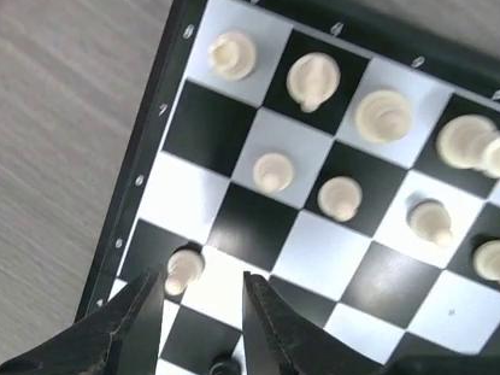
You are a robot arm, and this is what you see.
the small black-and-white checked chessboard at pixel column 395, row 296 or the white pawn at pixel column 498, row 259 nearest fingertips = small black-and-white checked chessboard
